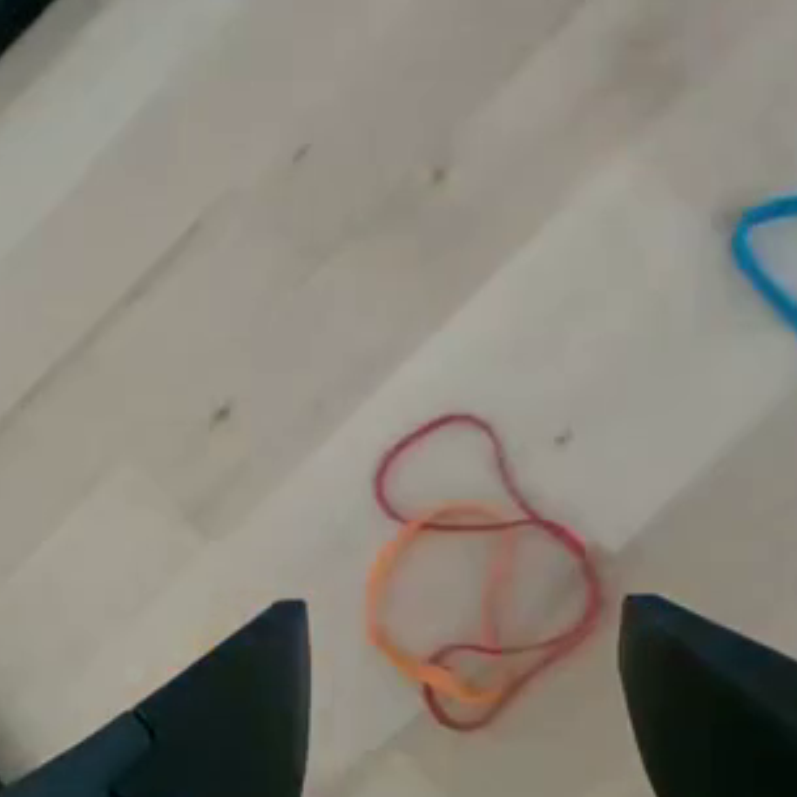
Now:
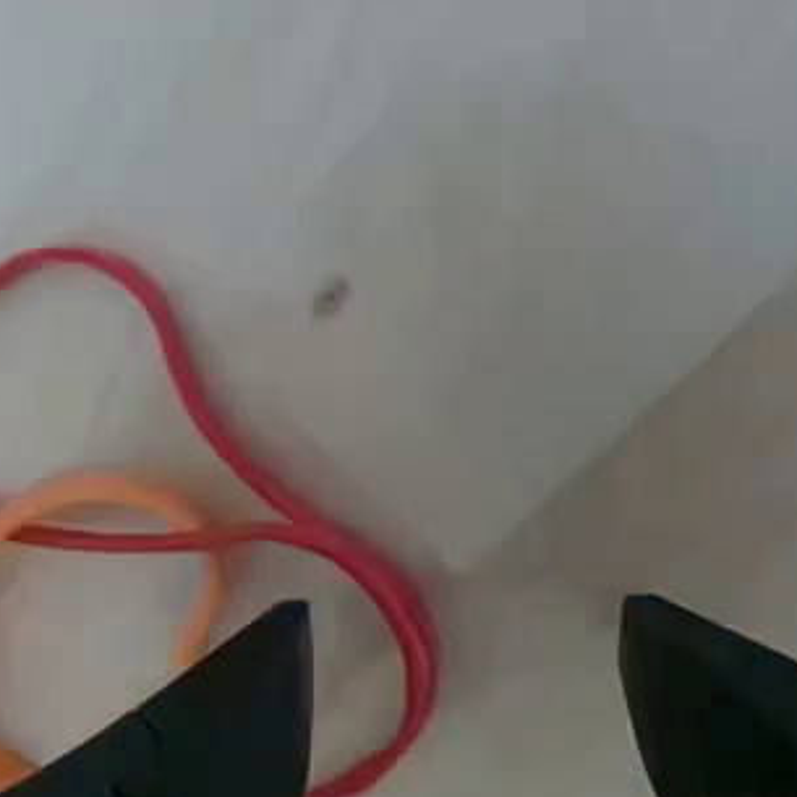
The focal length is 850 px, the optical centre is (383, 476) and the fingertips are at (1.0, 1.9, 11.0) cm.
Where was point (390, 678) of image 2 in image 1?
[581, 596]
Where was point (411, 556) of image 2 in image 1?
[590, 543]
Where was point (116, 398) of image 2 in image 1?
[472, 472]
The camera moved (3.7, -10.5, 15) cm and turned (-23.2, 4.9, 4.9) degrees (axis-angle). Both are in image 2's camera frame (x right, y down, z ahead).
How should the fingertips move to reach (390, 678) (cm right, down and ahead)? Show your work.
Match in image 1: (581, 596)
Lens distortion: small
Without the rotation = (581, 596) rotated by (23.2, -4.9, -4.9) degrees = (504, 232)
Disparity in y = 232 - 678 = -446 px
Pixels from centre = 232 - 476 = -244 px
Depth = (focal length * move down - pixels from centre * move ahead) / disparity = (850 * (-10.5) - (-244) * 15) / (-446) = (-8925 - (-3660)) / (-446) = -5265 / (-446) = 11.8 cm
Right of the camera = (x - centre x) * depth / focal length = (390 - 383) * 11.8 / 850 = 0.1 cm
Down from the camera = (y - centre y) * depth / focal length = (678 - 476) * 11.8 / 850 = 2.8 cm
Offset = (right, down, depth) - fingertips = (0.1, 2.8, 11.8) - (1.0, 1.9, 11.0) = (-0.9, 0.9, 0.8) cm
Between the fingers? maybe
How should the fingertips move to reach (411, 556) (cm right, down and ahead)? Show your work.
Match in image 1: (590, 543)
Lens distortion: small
Without the rotation = (590, 543) rotated by (23.2, -4.9, -4.9) degrees = (513, 175)
Disparity in y = 175 - 556 = -381 px
Pixels from centre = 175 - 476 = -301 px
Depth = (focal length * move down - pixels from centre * move ahead) / disparity = (850 * (-10.5) - (-301) * 15) / (-381) = (-8925 - (-4515)) / (-381) = -4410 / (-381) = 11.6 cm
Right of the camera = (x - centre x) * depth / focal length = (411 - 383) * 11.6 / 850 = 0.4 cm
Down from the camera = (y - centre y) * depth / focal length = (556 - 476) * 11.6 / 850 = 1.1 cm
Offset = (right, down, depth) - fingertips = (0.4, 1.1, 11.6) - (1.0, 1.9, 11.0) = (-0.6, -0.8, 0.6) cm
Between the fingers? maybe
